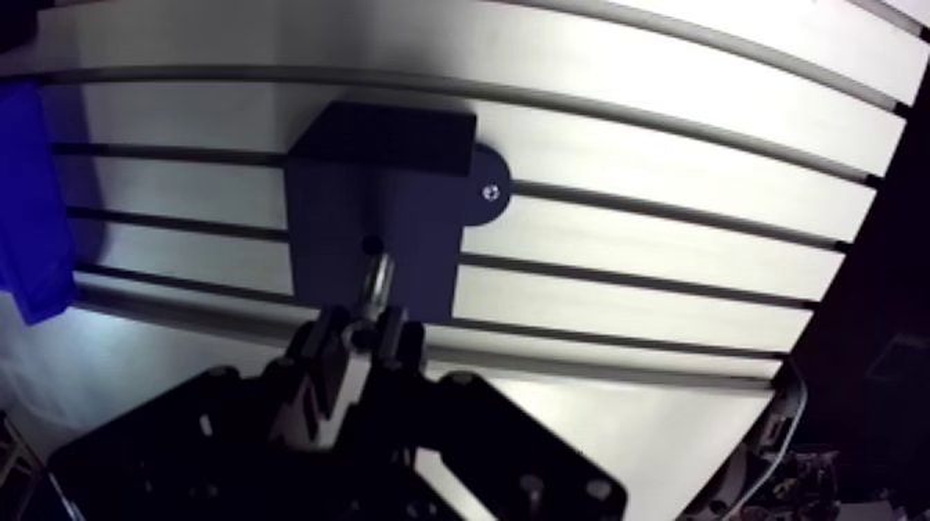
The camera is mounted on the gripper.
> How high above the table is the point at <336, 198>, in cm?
7.0 centimetres
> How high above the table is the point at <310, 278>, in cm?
7.1 centimetres
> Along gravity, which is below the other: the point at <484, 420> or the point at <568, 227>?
the point at <568, 227>
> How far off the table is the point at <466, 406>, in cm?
17.2 centimetres
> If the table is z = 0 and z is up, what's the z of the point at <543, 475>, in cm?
19.5 centimetres
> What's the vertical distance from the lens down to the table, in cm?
25.0 centimetres
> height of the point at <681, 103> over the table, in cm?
0.0 centimetres
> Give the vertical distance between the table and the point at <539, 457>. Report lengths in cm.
19.0 centimetres
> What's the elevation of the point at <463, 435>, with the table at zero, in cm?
17.6 centimetres
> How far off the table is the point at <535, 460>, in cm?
19.1 centimetres
